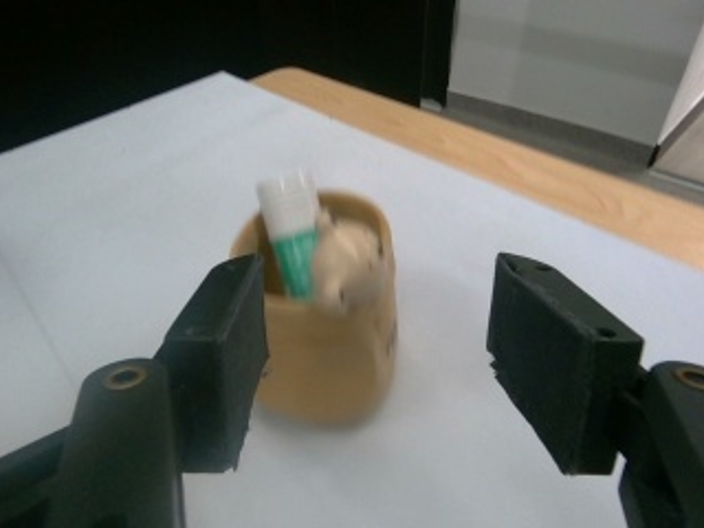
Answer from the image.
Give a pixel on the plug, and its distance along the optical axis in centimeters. I can't find the plug in this picture.
I need to know: is the spot at pixel (119, 78) nearer the camera than the white-and-green tube is? no
Estimate, in the real 3D scene, the distance from the spot at pixel (592, 141) to the spot at pixel (645, 69). about 26.2 centimetres
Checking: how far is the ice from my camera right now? I can't tell, because I don't see any ice.
How far off is the spot at pixel (249, 117) from whoever took this picture? about 47.6 centimetres
